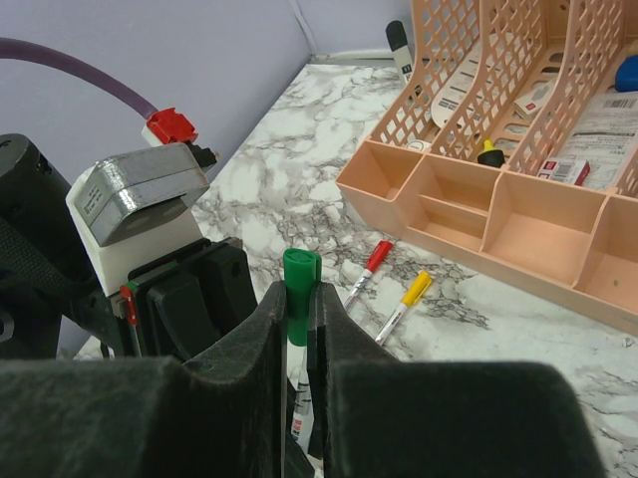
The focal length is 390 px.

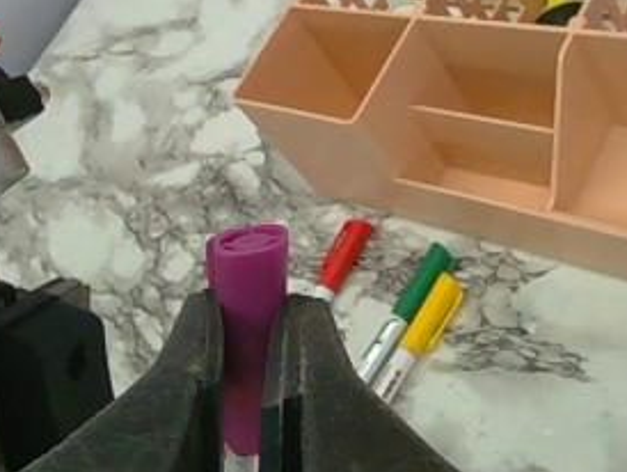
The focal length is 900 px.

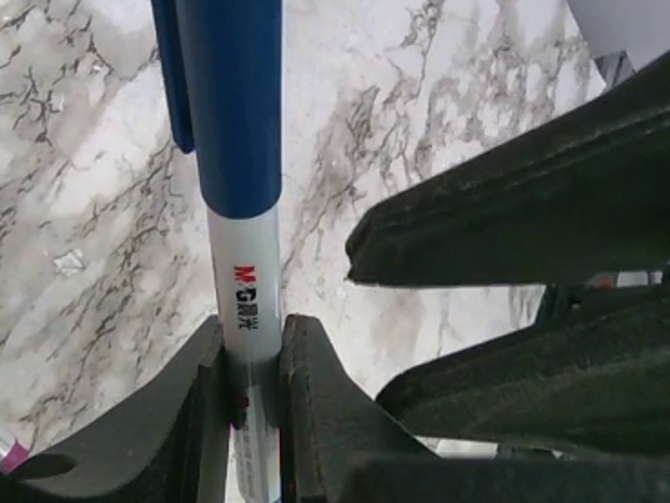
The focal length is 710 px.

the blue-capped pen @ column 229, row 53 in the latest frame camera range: 0.07 m.
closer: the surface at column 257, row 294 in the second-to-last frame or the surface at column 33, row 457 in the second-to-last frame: The surface at column 257, row 294 in the second-to-last frame.
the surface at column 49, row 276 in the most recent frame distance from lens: 0.23 m.
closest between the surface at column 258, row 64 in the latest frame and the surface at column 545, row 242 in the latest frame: The surface at column 258, row 64 in the latest frame.
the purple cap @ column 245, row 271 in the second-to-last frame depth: 0.14 m.
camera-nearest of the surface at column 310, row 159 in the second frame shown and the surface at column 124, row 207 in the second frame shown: The surface at column 310, row 159 in the second frame shown.
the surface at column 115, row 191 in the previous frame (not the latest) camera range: 0.61 m.
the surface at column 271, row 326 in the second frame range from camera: 0.13 m.
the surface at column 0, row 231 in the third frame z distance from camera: 0.22 m.
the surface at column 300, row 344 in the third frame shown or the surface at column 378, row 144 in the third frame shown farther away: The surface at column 378, row 144 in the third frame shown.
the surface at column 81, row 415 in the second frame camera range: 0.20 m.
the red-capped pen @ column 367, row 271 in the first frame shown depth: 0.45 m.
